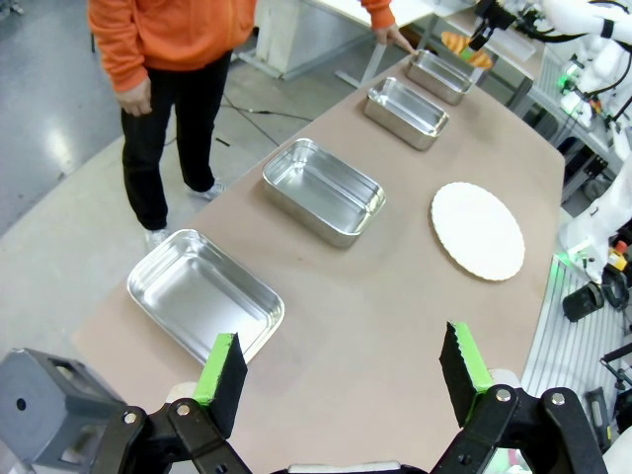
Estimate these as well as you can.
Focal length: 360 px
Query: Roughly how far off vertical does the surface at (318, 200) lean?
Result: Approximately 88 degrees
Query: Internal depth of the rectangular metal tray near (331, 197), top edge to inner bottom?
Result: Approximately 0.047 m
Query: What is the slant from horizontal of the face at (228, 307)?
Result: Approximately 7 degrees
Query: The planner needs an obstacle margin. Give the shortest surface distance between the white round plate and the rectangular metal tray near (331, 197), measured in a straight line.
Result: Approximately 0.113 m
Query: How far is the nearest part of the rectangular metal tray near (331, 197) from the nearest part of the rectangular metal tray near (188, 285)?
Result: Approximately 0.126 m
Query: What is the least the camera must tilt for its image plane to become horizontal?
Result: Approximately 34 degrees
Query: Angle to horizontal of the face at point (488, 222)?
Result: Approximately 2 degrees
